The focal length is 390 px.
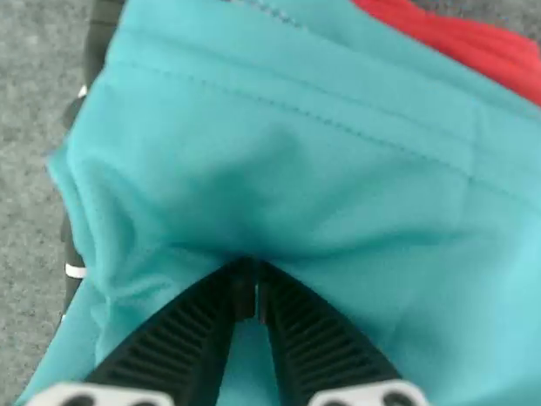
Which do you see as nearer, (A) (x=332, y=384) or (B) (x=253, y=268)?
(A) (x=332, y=384)

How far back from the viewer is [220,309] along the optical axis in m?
0.104

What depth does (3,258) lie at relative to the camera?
0.531 feet

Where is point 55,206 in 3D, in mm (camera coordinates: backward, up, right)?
(-159, -2, -85)

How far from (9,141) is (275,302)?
0.121m

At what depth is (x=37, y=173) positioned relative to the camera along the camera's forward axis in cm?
15.5

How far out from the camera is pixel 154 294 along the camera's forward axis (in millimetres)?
122

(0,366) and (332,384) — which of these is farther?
(0,366)

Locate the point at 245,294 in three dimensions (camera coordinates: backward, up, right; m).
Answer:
(-0.117, -0.027, -0.008)

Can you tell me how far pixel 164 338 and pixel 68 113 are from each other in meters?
0.095

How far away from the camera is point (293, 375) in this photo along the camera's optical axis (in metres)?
0.085

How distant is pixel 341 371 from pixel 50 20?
0.500 feet

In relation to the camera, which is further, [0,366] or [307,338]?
[0,366]

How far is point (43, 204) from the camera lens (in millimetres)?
158

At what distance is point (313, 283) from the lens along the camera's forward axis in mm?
120

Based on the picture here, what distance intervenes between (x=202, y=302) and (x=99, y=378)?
0.102 feet

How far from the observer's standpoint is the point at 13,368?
0.172m
